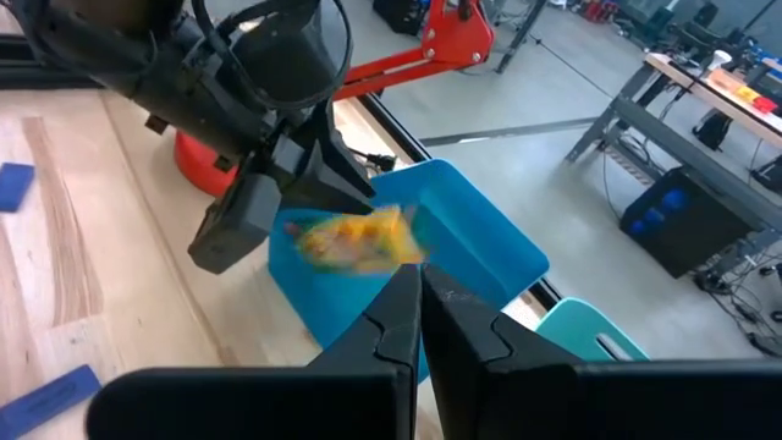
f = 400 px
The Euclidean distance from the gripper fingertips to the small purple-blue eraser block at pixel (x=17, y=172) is 0.400 m.
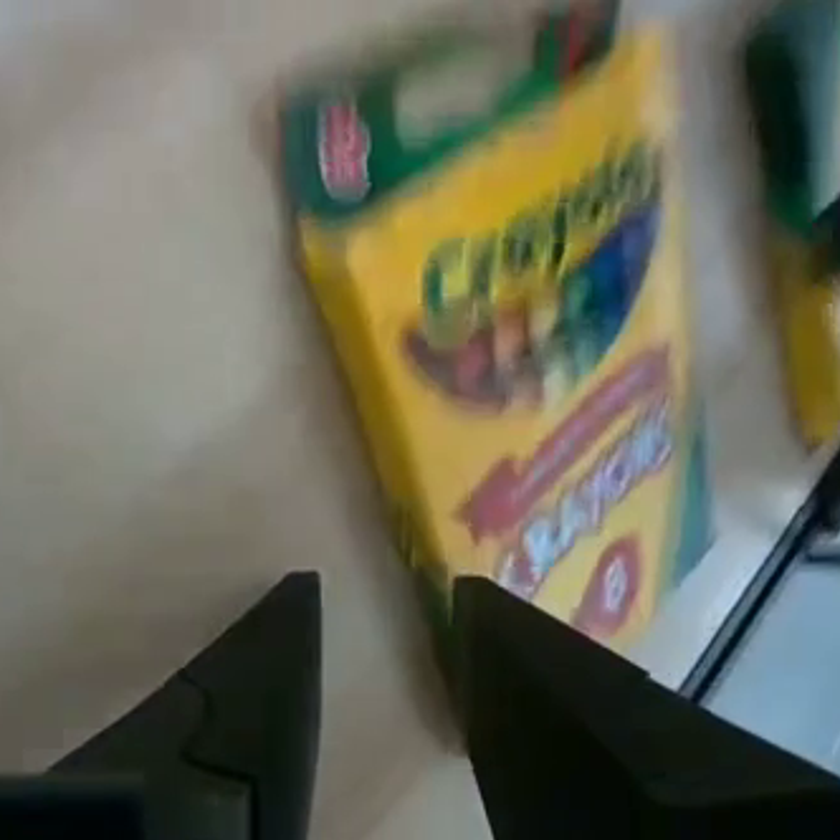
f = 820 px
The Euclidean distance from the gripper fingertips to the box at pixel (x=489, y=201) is 0.054 m.
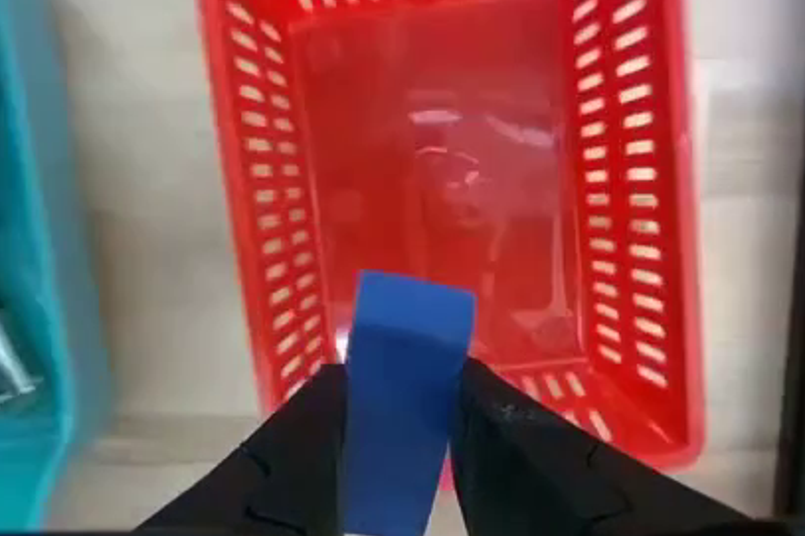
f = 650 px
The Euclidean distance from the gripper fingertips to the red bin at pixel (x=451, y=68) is 0.137 m.
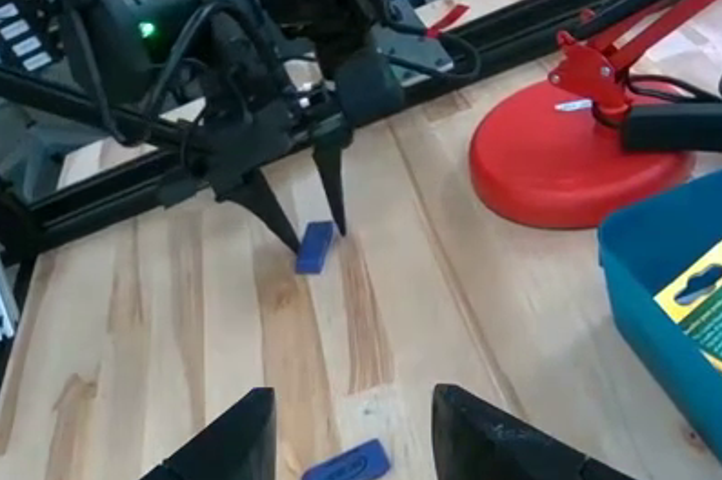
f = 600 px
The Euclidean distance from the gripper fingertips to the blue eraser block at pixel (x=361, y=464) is 0.228 m.
